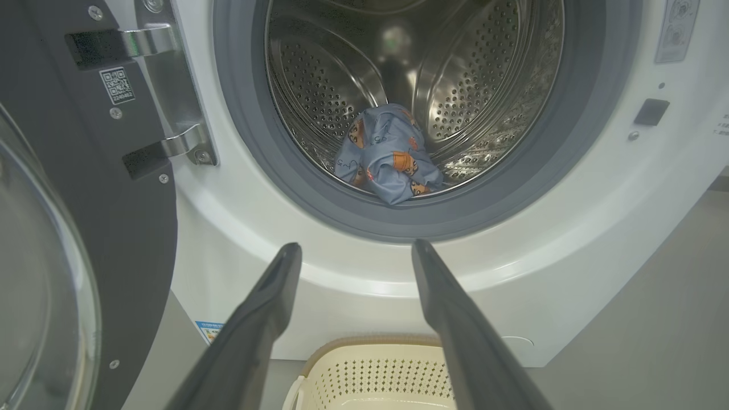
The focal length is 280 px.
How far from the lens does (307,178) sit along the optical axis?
0.911 feet

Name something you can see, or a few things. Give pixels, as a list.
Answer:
- glass [40, 274]

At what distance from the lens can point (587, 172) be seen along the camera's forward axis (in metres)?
0.255

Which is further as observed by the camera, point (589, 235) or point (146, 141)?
point (589, 235)

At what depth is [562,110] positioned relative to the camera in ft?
0.790

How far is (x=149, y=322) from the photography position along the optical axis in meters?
0.220

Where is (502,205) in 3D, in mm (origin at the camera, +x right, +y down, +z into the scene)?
(141, 7, 279)

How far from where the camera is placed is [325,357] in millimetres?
362

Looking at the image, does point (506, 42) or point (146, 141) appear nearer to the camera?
point (146, 141)

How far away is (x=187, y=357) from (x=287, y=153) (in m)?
0.430

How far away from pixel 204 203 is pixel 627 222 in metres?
0.420

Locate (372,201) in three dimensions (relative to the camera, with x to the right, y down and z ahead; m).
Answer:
(0.010, 0.003, 0.330)

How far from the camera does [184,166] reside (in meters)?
0.247

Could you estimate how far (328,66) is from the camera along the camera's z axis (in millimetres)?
498

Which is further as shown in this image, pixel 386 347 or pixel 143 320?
pixel 386 347

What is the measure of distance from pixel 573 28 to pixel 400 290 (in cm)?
30.9

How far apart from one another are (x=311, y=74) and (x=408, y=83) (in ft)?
0.600

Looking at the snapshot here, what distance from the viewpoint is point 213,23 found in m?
0.189
